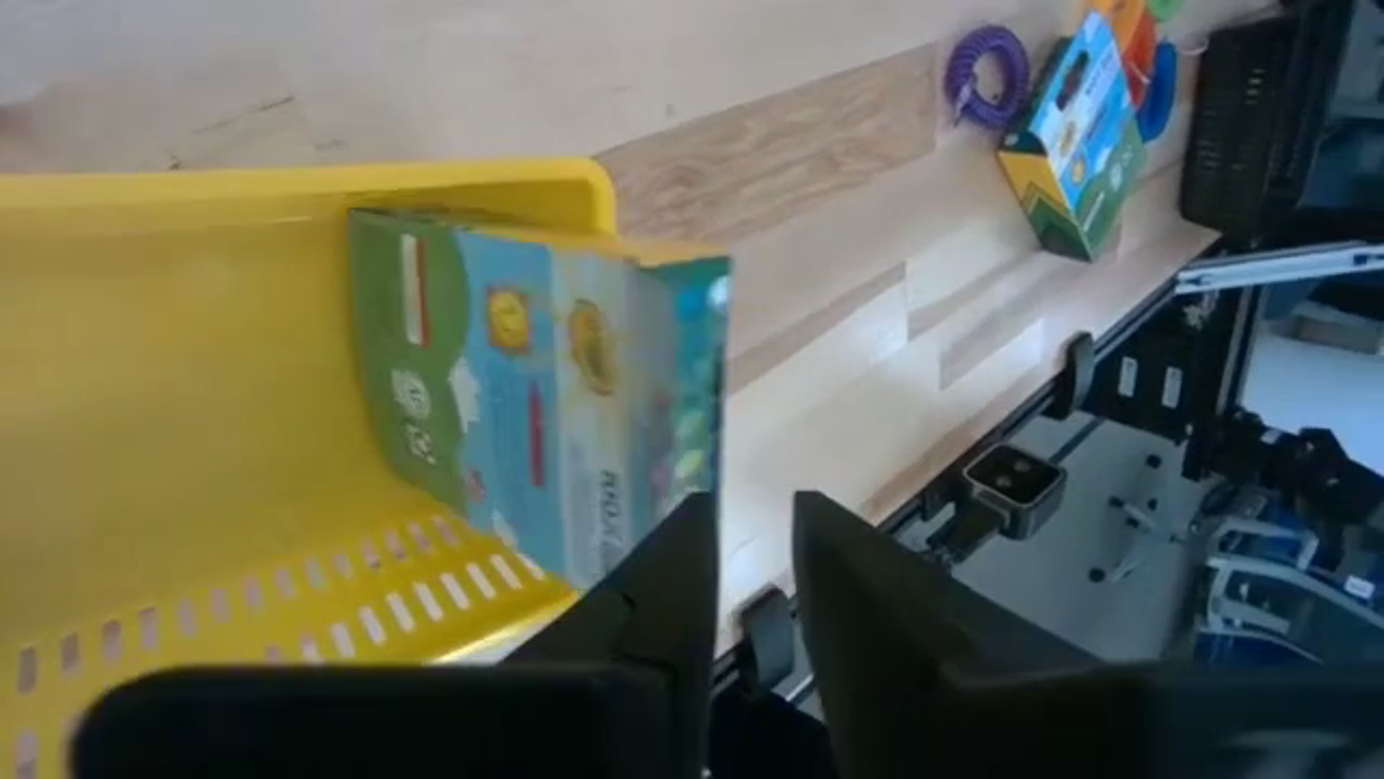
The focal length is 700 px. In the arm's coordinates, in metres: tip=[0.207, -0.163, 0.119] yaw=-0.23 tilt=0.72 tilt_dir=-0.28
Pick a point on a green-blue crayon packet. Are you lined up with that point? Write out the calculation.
Green-blue crayon packet: pixel (550, 401)
Where the gripper would land, going straight down: (437, 339)
Offset right in the picture ≈ -0.011 m, ignoring height (the point only appears right of the landing spot because of the viewpoint)
Offset up in the picture ≈ 0.010 m, ignoring height (the point only appears below the landing spot because of the viewpoint)
Picture right, in the arm's axes = (cos(yaw), sin(yaw)) = (cos(-0.23), sin(-0.23)) = (0.974, -0.228)
Picture up, in the arm's axes = (-sin(yaw), cos(yaw)) = (0.228, 0.974)
Move = offset right × picture right + offset up × picture up = -0.011 × (0.974, -0.228) + 0.010 × (0.228, 0.974) = (-0.008, 0.012) m
Goal = tip + move = (0.207, -0.163) + (-0.008, 0.012) = (0.199, -0.151) m
Length of the move = √((-0.008)² + 0.012²) = 0.014 m
Lined up (within 0.02 m)? 0.014 < 0.02, so yes
